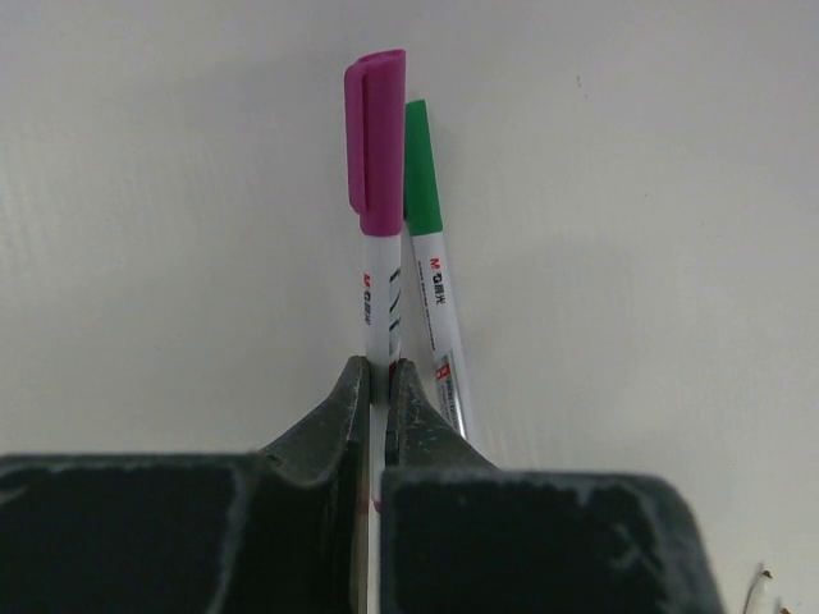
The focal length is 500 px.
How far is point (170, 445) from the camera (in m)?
0.156
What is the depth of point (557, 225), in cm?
18.5
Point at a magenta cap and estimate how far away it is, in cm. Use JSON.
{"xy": [374, 79], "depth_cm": 9.8}
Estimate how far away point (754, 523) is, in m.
0.227
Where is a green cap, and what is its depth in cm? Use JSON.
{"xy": [422, 207], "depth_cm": 16.3}
